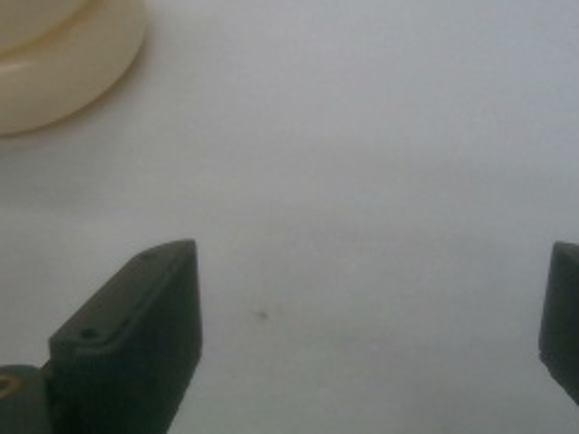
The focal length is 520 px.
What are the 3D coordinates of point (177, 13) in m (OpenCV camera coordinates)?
(-0.049, -0.090, 0.236)

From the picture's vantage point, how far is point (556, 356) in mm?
90

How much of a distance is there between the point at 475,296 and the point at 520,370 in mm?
24

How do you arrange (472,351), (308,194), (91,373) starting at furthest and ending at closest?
(308,194), (472,351), (91,373)

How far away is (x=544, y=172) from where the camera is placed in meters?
0.168

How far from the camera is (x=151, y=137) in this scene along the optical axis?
19.6cm

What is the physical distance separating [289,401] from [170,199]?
80mm

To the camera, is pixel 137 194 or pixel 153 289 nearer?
pixel 153 289

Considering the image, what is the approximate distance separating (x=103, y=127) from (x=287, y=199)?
0.079m

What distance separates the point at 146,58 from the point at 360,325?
0.476 ft

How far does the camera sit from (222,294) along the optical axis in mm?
157

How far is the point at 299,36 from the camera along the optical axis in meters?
0.218

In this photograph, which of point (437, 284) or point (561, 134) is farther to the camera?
point (561, 134)

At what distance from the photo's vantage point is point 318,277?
6.15 inches

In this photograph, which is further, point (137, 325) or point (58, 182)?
point (58, 182)

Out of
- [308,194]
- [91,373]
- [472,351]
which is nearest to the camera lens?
[91,373]

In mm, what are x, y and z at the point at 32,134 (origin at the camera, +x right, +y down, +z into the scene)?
(-97, -31, 203)

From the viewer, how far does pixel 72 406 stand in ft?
0.219

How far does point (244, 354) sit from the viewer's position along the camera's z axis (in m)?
0.146

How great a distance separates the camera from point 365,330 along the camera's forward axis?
0.478 ft

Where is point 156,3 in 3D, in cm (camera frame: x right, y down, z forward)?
(-6.0, -9.6, 24.2)

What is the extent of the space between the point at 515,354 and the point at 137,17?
180mm

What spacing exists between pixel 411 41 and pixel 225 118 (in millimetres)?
82
